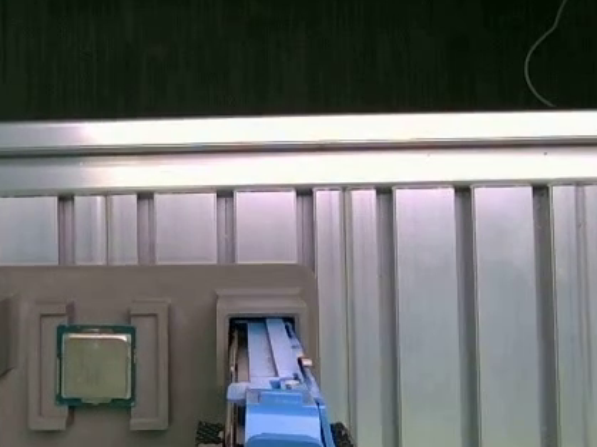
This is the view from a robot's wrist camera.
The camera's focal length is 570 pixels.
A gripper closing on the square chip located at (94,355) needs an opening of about 35 millimetres.
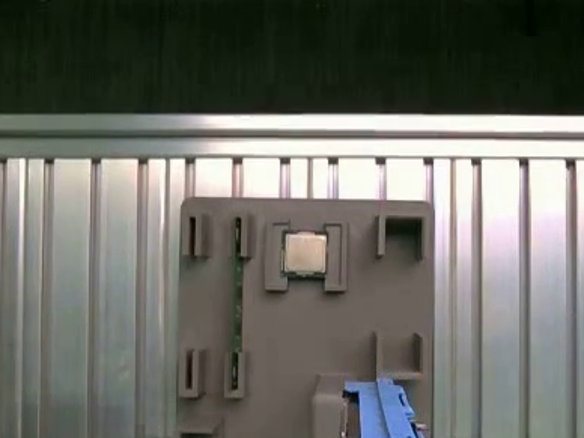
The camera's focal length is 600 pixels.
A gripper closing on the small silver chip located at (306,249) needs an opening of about 33 millimetres.
